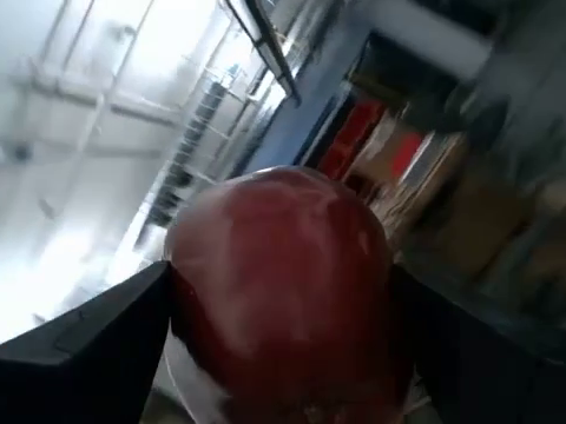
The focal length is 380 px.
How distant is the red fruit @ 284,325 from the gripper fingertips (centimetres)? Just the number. 2.6
